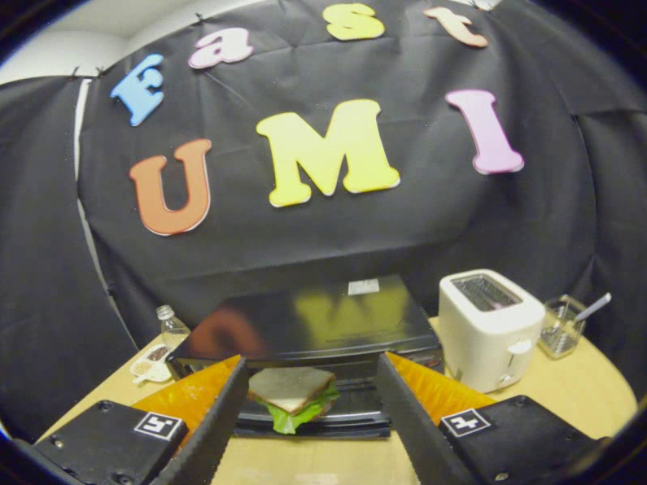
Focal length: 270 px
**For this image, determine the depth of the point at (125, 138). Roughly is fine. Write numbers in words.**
Six hundred seventy-one millimetres

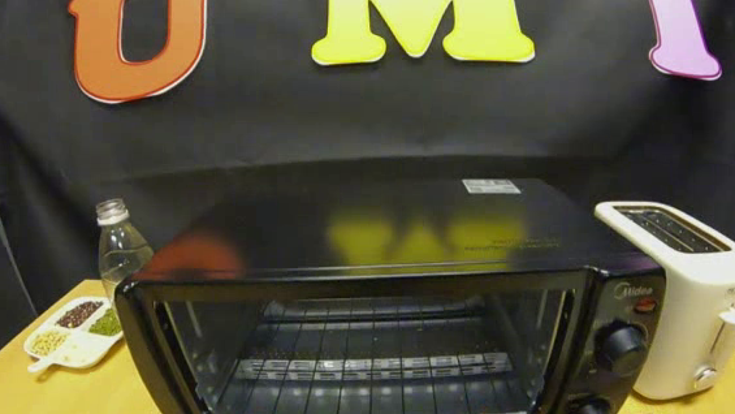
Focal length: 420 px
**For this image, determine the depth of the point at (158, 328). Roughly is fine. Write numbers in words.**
Two hundred nine millimetres

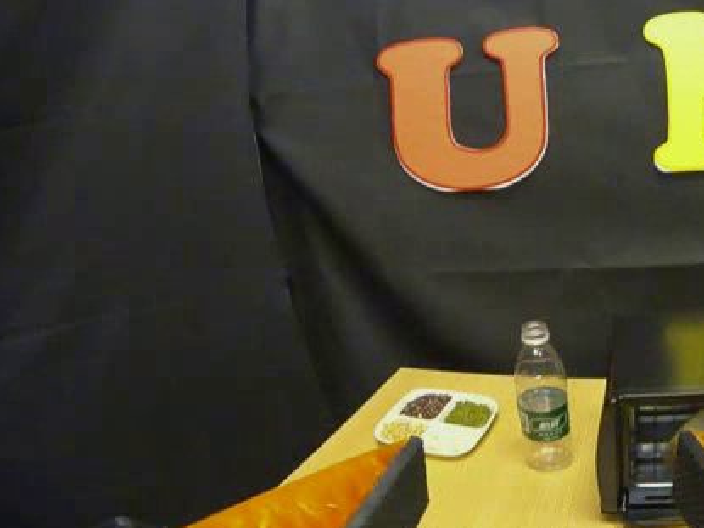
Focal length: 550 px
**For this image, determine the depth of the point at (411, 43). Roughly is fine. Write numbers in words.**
Eight hundred twenty-seven millimetres

